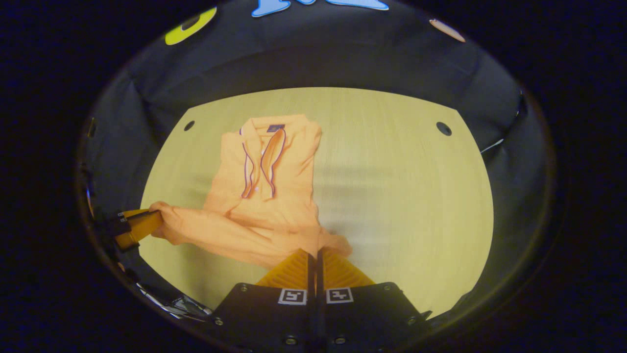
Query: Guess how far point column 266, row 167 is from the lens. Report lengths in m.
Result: 0.288 m.
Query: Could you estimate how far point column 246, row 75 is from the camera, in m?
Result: 0.382 m.
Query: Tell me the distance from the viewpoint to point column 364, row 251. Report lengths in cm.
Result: 22.5 cm.
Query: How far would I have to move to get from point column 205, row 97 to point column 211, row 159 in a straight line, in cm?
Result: 42.4 cm.
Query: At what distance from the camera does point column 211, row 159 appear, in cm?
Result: 33.6 cm.
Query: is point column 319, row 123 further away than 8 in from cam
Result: Yes.
